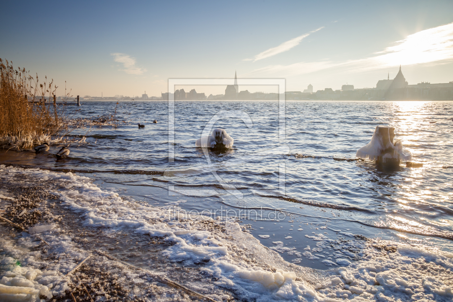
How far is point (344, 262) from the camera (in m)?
2.967
